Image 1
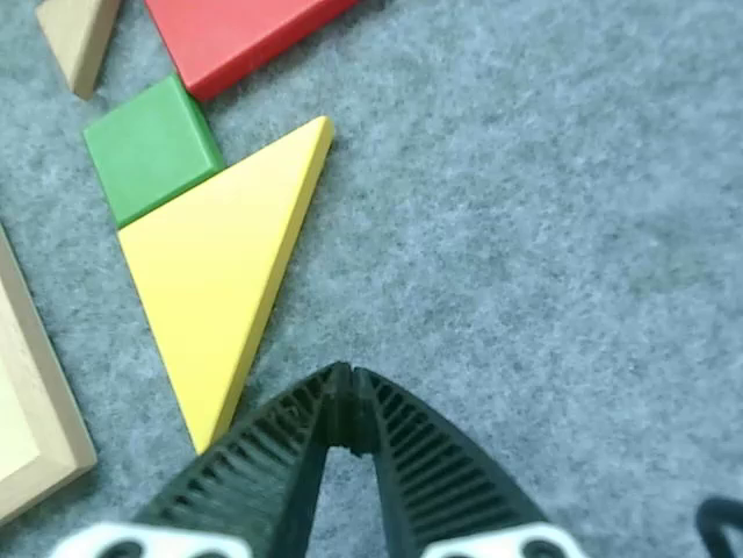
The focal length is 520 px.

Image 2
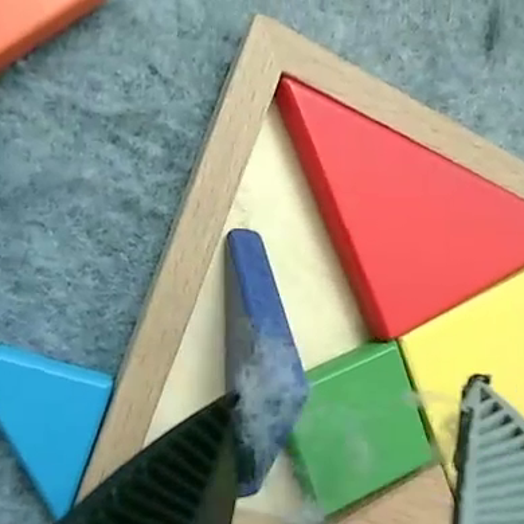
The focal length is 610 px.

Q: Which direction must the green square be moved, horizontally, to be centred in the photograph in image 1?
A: Right.
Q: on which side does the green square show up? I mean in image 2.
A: Right.
